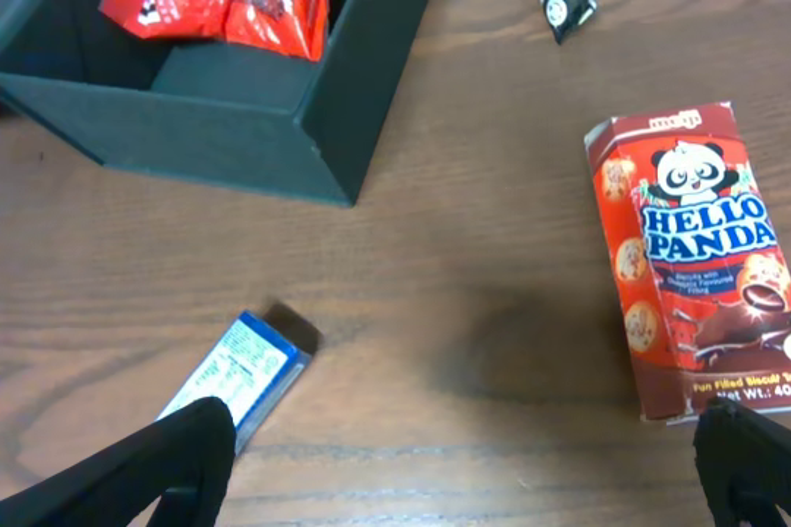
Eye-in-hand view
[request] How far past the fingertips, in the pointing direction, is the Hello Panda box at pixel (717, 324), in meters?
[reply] Approximately 0.092 m.
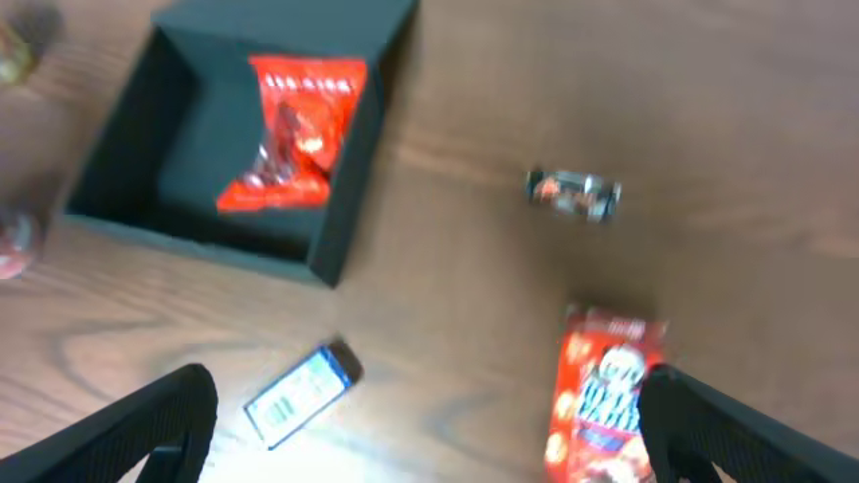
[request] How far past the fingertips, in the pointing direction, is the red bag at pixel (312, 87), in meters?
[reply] Approximately 0.325 m.
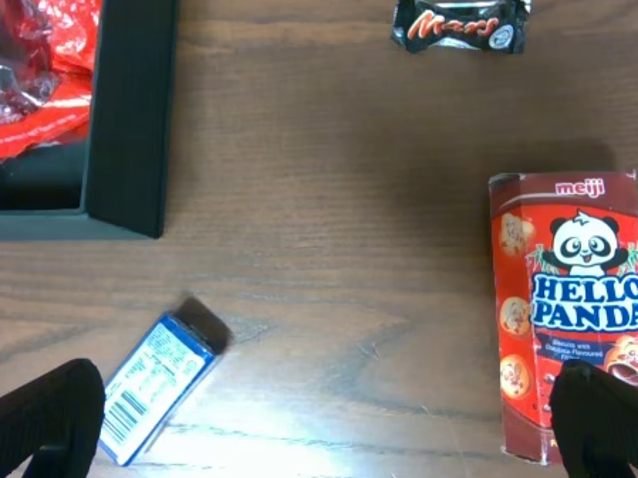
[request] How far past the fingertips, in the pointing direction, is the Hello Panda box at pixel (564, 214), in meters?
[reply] Approximately 0.140 m.
